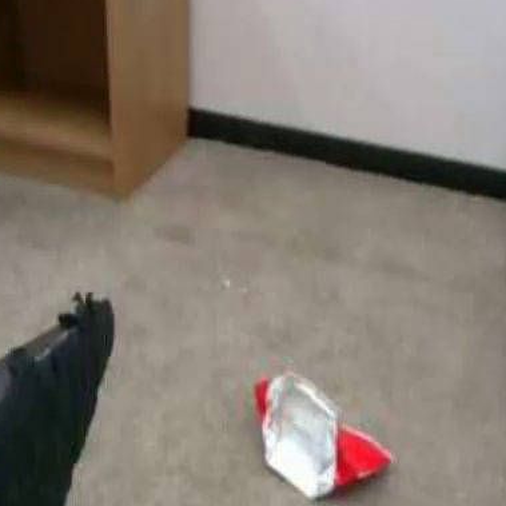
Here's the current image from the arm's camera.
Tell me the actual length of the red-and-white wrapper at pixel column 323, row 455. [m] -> 0.139 metres
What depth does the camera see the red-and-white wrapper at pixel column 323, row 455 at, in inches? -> 26.5 inches
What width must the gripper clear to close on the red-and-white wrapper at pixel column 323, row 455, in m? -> 0.086 metres
